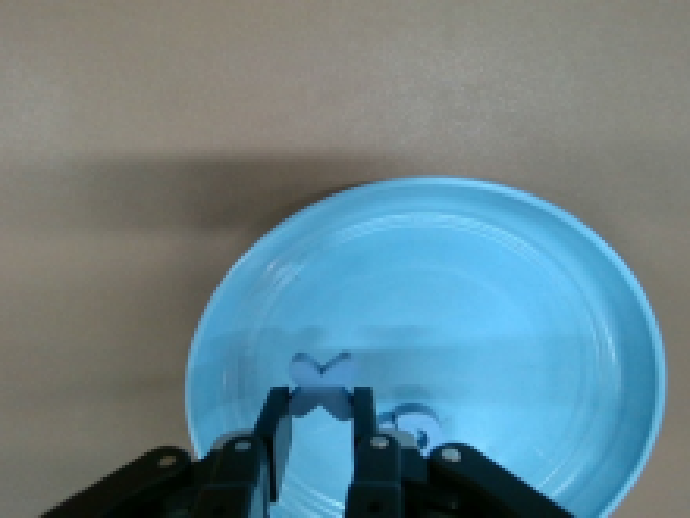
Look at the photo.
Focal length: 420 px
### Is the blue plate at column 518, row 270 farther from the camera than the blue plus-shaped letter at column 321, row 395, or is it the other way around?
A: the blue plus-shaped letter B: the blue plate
B

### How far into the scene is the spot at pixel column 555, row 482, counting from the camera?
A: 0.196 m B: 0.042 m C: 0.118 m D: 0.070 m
A

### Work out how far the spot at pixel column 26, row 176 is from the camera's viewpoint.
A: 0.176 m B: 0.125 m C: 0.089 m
A

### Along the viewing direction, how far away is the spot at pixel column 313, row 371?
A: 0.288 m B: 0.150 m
B

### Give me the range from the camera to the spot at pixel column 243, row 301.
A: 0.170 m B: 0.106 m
A

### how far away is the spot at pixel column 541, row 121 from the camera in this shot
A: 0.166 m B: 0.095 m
A

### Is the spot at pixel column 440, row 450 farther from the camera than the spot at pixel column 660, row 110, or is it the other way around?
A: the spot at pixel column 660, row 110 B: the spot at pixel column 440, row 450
A

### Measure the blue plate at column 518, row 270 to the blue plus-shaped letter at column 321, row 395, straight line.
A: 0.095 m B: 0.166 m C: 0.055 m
A

